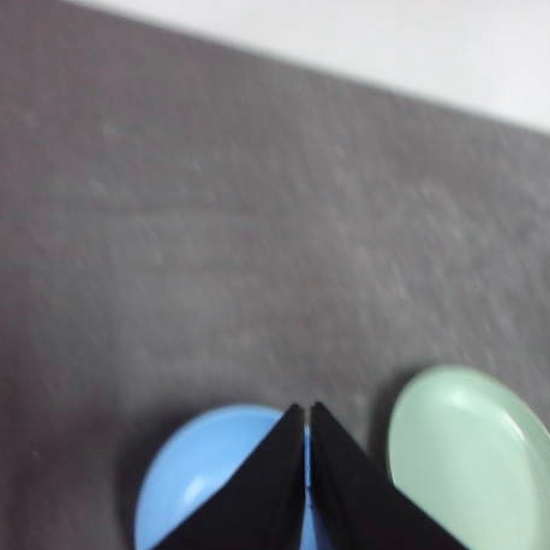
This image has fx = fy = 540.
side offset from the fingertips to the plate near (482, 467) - right: 15.2 centimeters
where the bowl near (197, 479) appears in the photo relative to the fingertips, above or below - below
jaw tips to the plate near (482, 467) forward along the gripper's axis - 29.1 centimeters
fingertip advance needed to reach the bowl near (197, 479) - 18.1 centimeters
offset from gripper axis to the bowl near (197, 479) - left: 7.2 centimeters / down: 16.7 centimeters
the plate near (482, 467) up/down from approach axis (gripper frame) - down: 24.5 centimeters
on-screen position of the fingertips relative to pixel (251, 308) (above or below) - below
